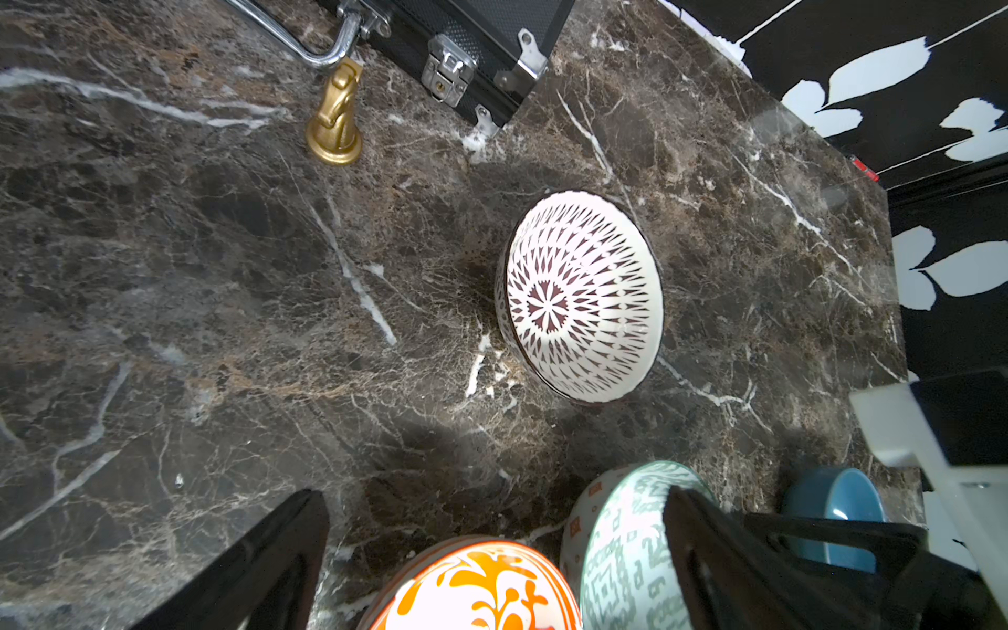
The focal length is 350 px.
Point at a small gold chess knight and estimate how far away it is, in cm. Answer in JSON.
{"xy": [334, 138], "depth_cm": 18.2}
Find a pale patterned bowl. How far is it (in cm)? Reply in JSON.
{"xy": [579, 283], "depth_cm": 22.6}
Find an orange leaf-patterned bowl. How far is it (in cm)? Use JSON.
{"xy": [484, 583], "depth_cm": 15.6}
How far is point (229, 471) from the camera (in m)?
0.16
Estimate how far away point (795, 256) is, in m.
0.42
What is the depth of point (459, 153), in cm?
24.0
